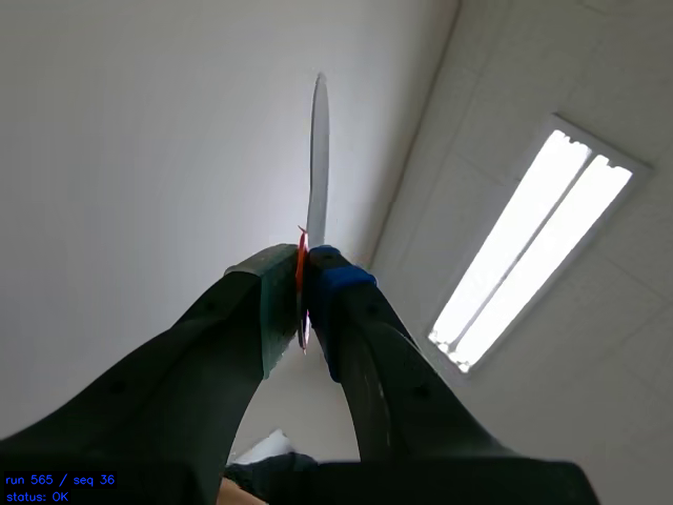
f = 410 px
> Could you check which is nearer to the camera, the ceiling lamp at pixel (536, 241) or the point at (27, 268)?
the point at (27, 268)
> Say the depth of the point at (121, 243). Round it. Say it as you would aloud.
one hundred ten centimetres
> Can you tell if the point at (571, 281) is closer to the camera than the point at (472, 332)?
yes
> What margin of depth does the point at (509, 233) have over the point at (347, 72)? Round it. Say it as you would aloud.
twenty-three centimetres
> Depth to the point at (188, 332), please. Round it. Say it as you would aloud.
eight centimetres
